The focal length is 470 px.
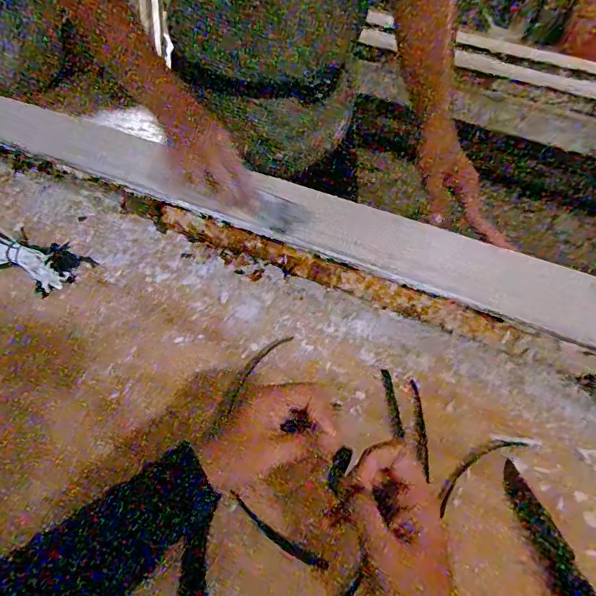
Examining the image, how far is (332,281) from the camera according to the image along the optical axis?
1.968ft

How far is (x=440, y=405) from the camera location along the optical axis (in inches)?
20.22

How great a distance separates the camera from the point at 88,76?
0.508m

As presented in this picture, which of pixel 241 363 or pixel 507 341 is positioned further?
pixel 507 341

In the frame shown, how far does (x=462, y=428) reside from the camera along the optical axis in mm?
497

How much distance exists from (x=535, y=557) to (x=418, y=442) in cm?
12.2

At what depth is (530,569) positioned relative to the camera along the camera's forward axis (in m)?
0.417

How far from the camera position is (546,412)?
0.528m

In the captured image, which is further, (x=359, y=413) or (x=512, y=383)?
(x=512, y=383)

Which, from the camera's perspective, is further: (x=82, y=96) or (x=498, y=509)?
(x=82, y=96)

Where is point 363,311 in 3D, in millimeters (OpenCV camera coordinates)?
(77, 15, 585)

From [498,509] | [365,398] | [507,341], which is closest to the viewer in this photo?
[498,509]

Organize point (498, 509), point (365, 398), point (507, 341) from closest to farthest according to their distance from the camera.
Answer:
point (498, 509), point (365, 398), point (507, 341)

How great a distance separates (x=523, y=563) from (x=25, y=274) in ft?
1.839

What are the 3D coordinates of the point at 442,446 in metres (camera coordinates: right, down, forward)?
(0.137, 0.142, 0.479)

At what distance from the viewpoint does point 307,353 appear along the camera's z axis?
53.1 cm

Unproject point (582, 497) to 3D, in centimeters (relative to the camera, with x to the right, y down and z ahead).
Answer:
(26.0, 18.3, 47.4)

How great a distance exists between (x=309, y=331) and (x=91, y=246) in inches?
11.75

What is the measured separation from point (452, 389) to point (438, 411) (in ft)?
0.117

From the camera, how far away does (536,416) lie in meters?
0.521

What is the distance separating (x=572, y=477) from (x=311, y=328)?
0.289m

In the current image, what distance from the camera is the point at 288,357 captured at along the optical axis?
520 mm

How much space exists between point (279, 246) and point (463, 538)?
36.8 centimetres
